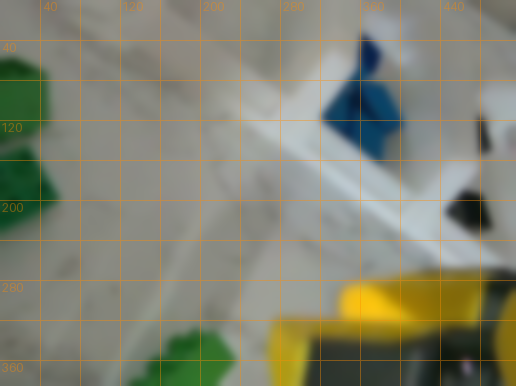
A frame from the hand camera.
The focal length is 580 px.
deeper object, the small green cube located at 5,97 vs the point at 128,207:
point at 128,207
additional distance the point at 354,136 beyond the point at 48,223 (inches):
5
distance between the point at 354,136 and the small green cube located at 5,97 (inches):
10
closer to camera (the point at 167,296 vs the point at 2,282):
point at 2,282
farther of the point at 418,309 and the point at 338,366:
point at 418,309
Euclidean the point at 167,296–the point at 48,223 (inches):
3
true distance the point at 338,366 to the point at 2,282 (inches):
6
